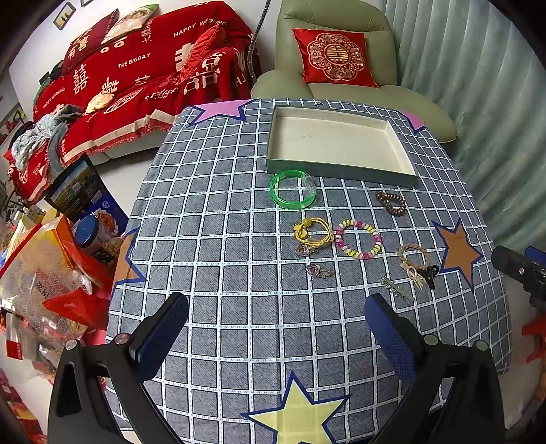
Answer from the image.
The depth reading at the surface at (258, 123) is 446 mm.
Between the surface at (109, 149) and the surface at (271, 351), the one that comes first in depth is the surface at (271, 351).
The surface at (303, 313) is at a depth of 249 mm.
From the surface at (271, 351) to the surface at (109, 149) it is 1464 mm.
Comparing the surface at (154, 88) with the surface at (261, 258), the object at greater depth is the surface at (154, 88).
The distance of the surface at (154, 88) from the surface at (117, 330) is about 1205 mm.
